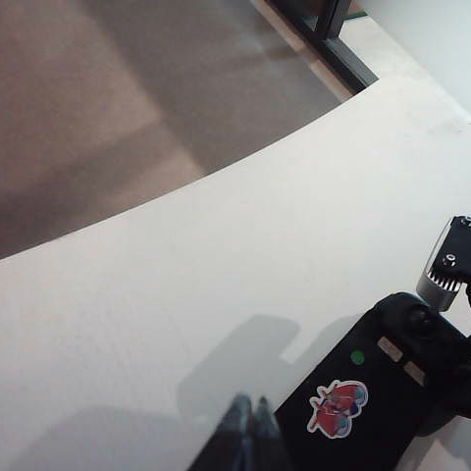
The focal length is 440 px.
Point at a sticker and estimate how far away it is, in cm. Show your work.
Position in the image: (340, 402)
Opposite edges: (313, 407), (361, 411)
Apparent size = √((361 − 313)² + (411 − 407)²) = 48 px
True size ≈ 3.4 cm
Depth = focal length × true size ÷ apparent size = 440 × 3.4 ÷ 48 = 31.2 cm
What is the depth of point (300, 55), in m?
1.516
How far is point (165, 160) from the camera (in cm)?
115.5
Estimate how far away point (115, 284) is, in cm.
33.1
